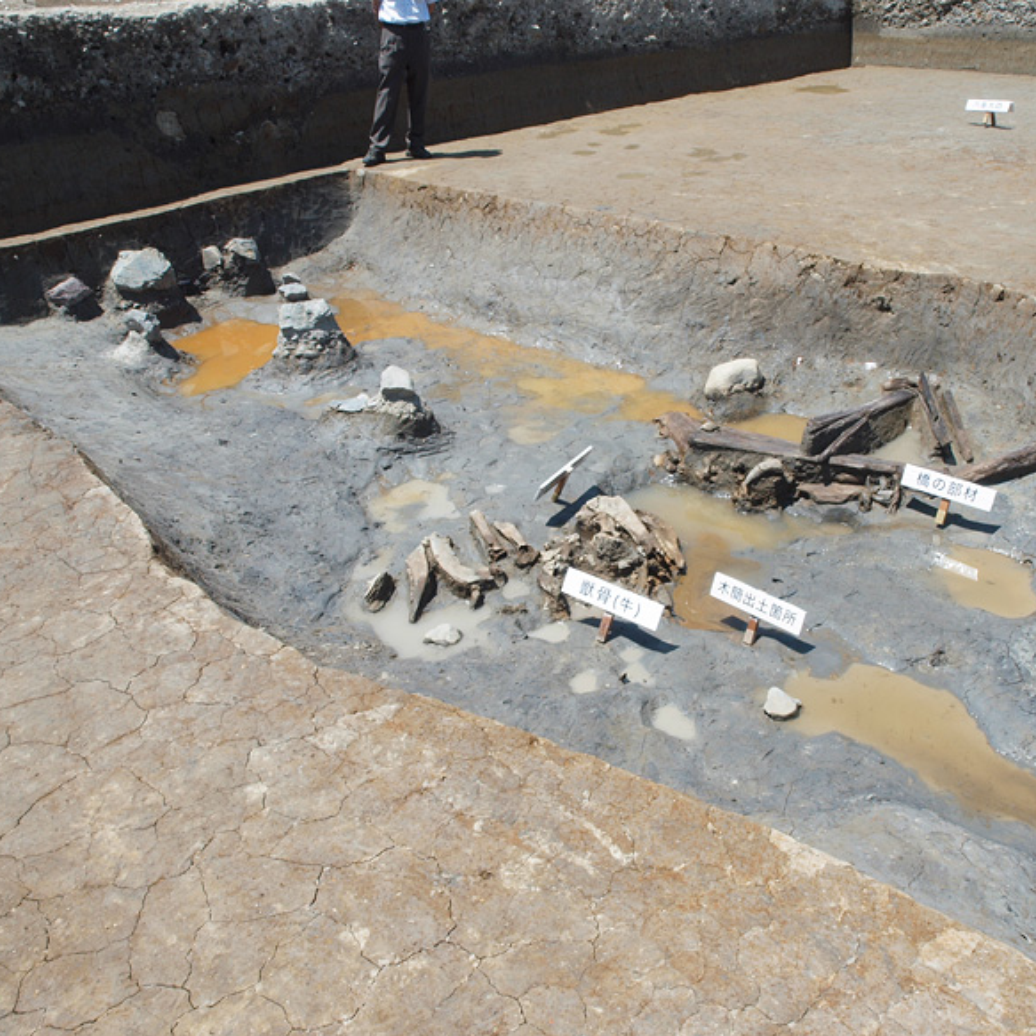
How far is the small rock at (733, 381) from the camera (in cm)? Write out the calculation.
Edges: (703, 389), (764, 376)
Physical span ≈ 39.5 cm
Span in pixels = √((764 - 703)² + (389 - 376)²) = 62 px
Focal length ≈ 940 px
Depth = focal length · physical span / span in pixels = 940 · 39.5 / 62 = 598.9 cm
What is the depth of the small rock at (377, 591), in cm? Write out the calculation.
Edges: (389, 573), (367, 610)
Physical span ≈ 19.8 cm
Span in pixels = √((389 - 367)² + (610 - 573)²) = 43 px
Depth = focal length · physical span / span in pixels = 940 · 19.8 / 43 = 432.8 cm
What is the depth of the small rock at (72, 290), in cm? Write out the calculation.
Edges: (51, 304), (85, 283)
Physical span ≈ 29.6 cm
Span in pixels = √((85 - 51)² + (304 - 283)²) = 40 px
Depth = focal length · physical span / span in pixels = 940 · 29.6 / 40 = 695.6 cm
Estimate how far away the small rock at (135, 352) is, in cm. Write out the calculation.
Edges: (144, 337), (119, 364)
Physical span ≈ 25.8 cm
Span in pixels = √((144 - 119)² + (364 - 337)²) = 37 px
Depth = focal length · physical span / span in pixels = 940 · 25.8 / 37 = 655.5 cm
